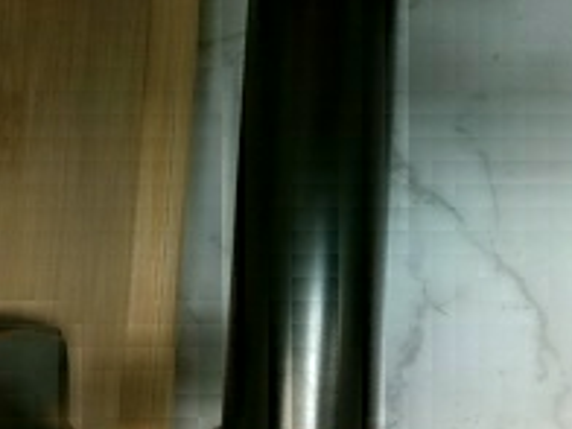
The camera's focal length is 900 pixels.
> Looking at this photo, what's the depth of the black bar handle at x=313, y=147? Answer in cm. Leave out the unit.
12.0
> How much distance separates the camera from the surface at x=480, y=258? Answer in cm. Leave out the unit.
20.5
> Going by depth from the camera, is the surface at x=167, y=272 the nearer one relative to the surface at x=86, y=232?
No
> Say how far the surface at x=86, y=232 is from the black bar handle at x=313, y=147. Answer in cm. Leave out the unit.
6.6
